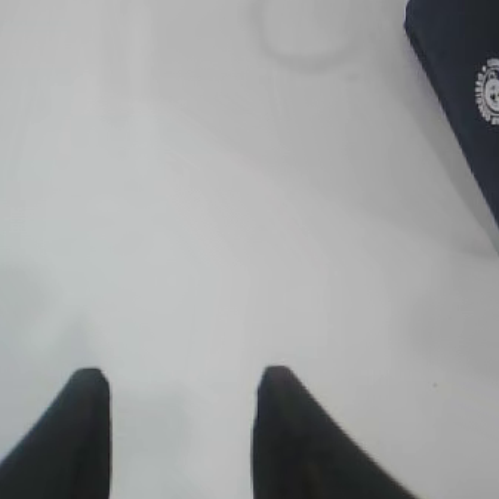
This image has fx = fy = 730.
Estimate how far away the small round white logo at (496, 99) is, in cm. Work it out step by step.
Physical size: about 3.5 cm
Endpoints: (496, 58), (496, 125)
Size in pixels = 125 - 58 = 67 px
Distance = focal length * physical size / size in pixels = 730 * 3.5 / 67 = 38.1 cm
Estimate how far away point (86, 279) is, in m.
0.429
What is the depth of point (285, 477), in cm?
9.0
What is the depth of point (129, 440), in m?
0.365
